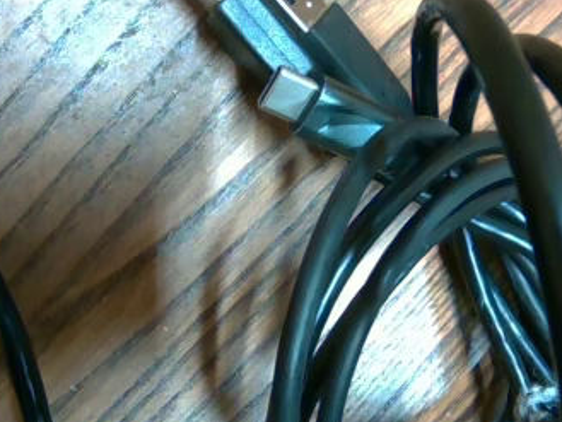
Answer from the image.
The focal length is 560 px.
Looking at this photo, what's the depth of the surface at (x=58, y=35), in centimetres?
around 10.1 cm
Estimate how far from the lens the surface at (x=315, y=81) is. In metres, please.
around 0.096 m
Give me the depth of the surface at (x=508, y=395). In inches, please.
around 5.6 in
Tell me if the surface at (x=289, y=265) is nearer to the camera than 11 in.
yes
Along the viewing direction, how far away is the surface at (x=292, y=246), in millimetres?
around 121 mm
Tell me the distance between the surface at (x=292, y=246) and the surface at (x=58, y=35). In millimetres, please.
around 62 mm
